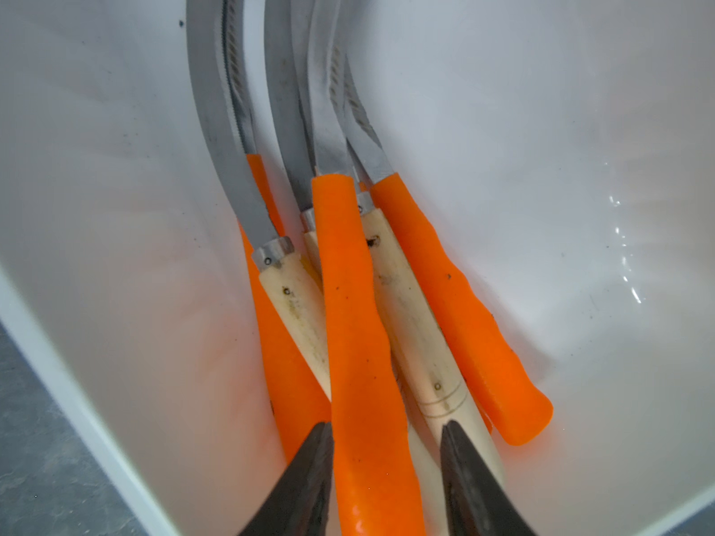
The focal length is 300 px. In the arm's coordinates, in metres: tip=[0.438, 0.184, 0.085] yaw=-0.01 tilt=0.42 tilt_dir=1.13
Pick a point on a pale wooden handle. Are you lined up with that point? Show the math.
Pale wooden handle: pixel (420, 349)
Going straight down, the gripper lands at: (389, 439)
Offset right in the picture ≈ 0.018 m
Offset up in the picture ≈ 0.017 m
Picture right, in the arm's axes = (cos(yaw), sin(yaw)) = (cos(-0.01), sin(-0.01)) = (1.000, -0.010)
Picture up, in the arm's axes = (-sin(yaw), cos(yaw)) = (0.010, 1.000)
Move = offset right × picture right + offset up × picture up = 0.018 × (1.000, -0.010) + 0.017 × (0.010, 1.000) = (0.018, 0.017) m
New position = tip + move = (0.438, 0.184) + (0.018, 0.017) = (0.456, 0.201) m
Length of the move = √(0.018² + 0.017²) = 0.025 m
Lined up (within 0.02 m)? 0.025 ≥ 0.02, so no
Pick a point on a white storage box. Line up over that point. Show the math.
White storage box: pixel (602, 142)
Going straight down, the gripper lands at: (389, 439)
Offset right in the picture ≈ 0.126 m
Offset up in the picture ≈ 0.108 m
Picture right, in the arm's axes = (cos(yaw), sin(yaw)) = (cos(-0.01), sin(-0.01)) = (1.000, -0.010)
Picture up, in the arm's axes = (-sin(yaw), cos(yaw)) = (0.010, 1.000)
Move = offset right × picture right + offset up × picture up = 0.126 × (1.000, -0.010) + 0.108 × (0.010, 1.000) = (0.127, 0.107) m
New position = tip + move = (0.438, 0.184) + (0.127, 0.107) = (0.565, 0.291) m
Length of the move = √(0.127² + 0.107²) = 0.166 m
Already lined up (within 0.02 m)? 0.166 ≥ 0.02, so no
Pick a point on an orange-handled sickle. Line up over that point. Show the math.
Orange-handled sickle: pixel (518, 408)
Going straight down, the gripper lands at: (389, 439)
Offset right in the picture ≈ 0.077 m
Offset up in the picture ≈ -0.021 m (measured parallel to the ground, though from here the point appears above the landing spot)
Picture right, in the arm's axes = (cos(yaw), sin(yaw)) = (cos(-0.01), sin(-0.01)) = (1.000, -0.010)
Picture up, in the arm's axes = (-sin(yaw), cos(yaw)) = (0.010, 1.000)
Move = offset right × picture right + offset up × picture up = 0.077 × (1.000, -0.010) + (-0.021) × (0.010, 1.000) = (0.077, -0.022) m
New position = tip + move = (0.438, 0.184) + (0.077, -0.022) = (0.515, 0.162) m
Length of the move = √(0.077² + (-0.022)²) = 0.080 m
Already lined up (within 0.02 m)? 0.080 ≥ 0.02, so no
